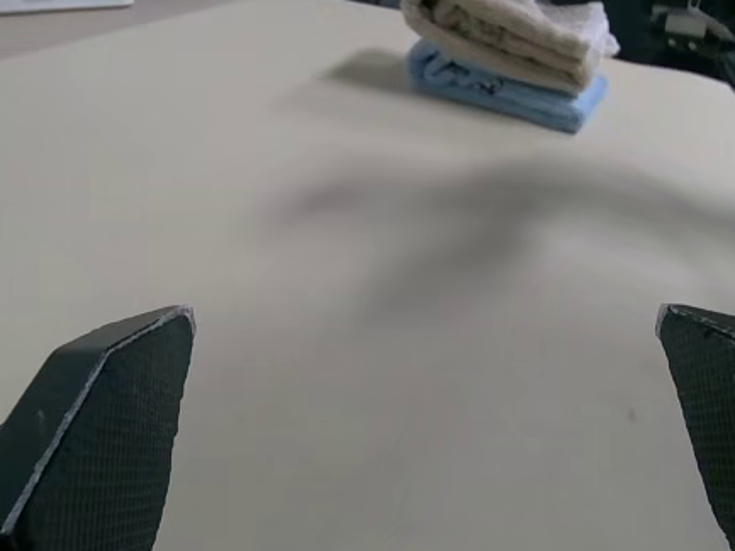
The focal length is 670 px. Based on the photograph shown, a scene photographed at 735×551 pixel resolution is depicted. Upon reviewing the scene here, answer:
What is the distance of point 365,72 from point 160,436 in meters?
0.522

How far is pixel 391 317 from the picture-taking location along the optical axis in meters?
0.262

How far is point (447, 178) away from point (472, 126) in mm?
116

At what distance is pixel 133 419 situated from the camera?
0.259 feet

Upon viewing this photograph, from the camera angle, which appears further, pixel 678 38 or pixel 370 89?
pixel 370 89

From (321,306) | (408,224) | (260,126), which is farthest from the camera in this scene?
(260,126)

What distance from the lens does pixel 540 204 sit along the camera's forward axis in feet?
1.251

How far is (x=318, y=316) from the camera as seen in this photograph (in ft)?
0.842

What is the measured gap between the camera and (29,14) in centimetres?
59.9

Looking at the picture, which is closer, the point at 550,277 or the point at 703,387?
the point at 703,387

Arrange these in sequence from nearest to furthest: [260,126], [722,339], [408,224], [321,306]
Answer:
[722,339] < [321,306] < [408,224] < [260,126]

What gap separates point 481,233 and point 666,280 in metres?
0.093

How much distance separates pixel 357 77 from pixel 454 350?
0.365 metres

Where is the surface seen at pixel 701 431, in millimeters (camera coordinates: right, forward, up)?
(45, 89, -21)

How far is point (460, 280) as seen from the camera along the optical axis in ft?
0.966

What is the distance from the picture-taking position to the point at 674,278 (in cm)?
32.7

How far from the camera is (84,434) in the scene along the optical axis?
0.219 ft

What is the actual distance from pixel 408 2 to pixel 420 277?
0.296 metres

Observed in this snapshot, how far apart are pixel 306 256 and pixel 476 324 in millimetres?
79

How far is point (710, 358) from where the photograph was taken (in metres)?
0.087

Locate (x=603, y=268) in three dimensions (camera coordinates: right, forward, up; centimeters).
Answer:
(11.5, 32.6, 0.3)

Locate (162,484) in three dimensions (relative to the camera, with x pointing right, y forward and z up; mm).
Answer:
(-27, 88, -27)
